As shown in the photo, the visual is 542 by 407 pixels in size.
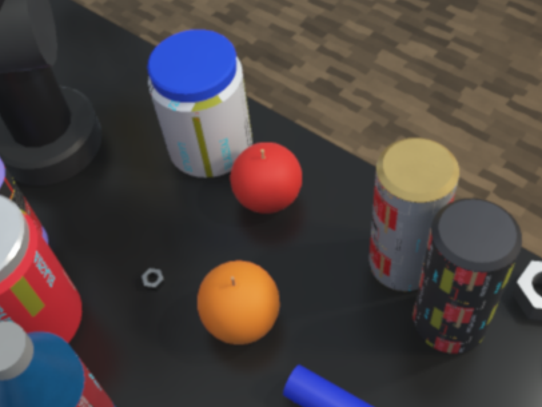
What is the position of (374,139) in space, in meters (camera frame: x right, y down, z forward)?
(0.244, -0.154, 1.703)

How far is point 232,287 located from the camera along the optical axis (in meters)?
0.52

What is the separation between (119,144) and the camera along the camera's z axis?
0.68 metres

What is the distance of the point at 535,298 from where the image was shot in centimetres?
54.1

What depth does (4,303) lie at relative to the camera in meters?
0.47

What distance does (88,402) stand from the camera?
1.486ft

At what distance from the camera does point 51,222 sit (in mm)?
633

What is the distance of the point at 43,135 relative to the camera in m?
0.63

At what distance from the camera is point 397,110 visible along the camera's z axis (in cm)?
174.9

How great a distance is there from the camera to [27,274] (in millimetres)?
473
